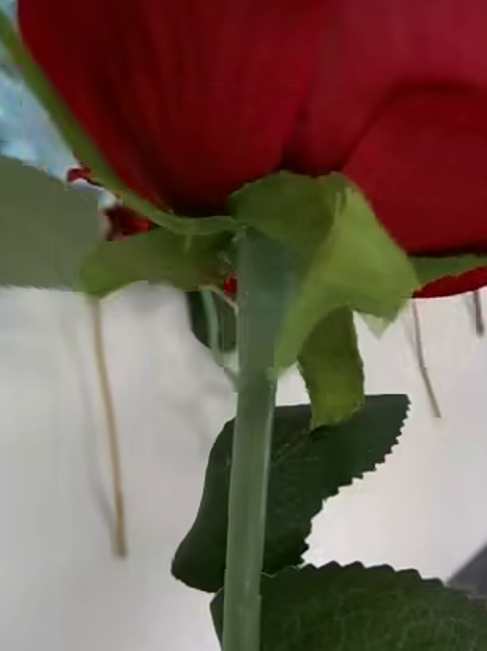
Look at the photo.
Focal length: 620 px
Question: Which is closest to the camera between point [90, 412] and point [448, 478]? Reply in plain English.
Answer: Of point [90, 412] and point [448, 478], the camera is closer to point [90, 412].

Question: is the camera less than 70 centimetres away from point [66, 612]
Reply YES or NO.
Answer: YES

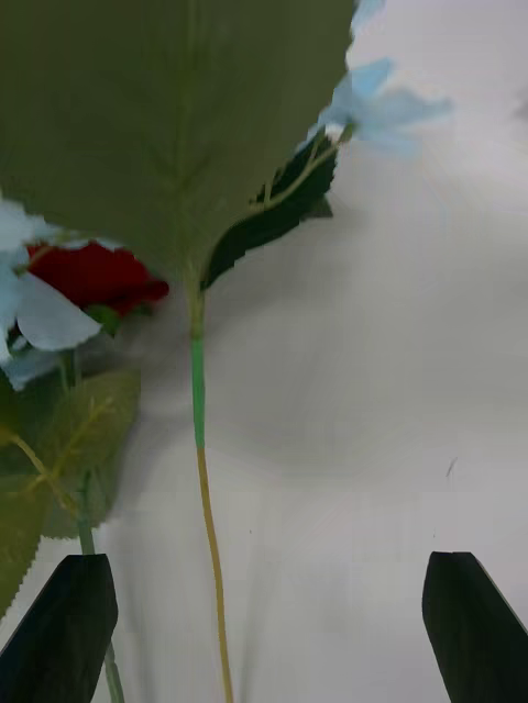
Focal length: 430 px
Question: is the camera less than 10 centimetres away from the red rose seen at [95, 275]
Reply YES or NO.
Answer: NO

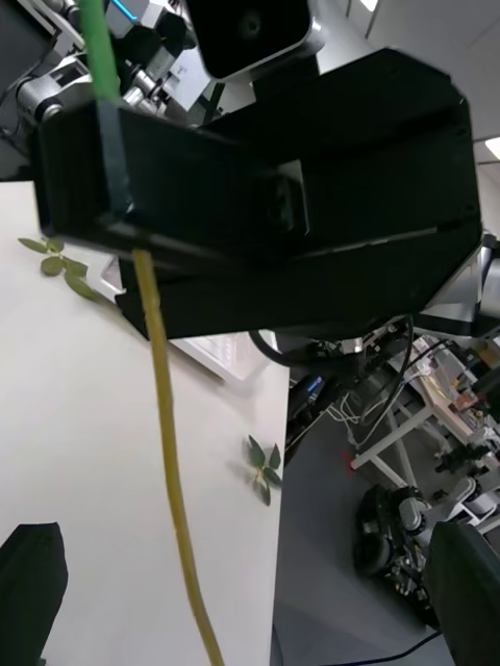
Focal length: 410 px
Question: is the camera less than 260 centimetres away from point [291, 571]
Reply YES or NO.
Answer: YES

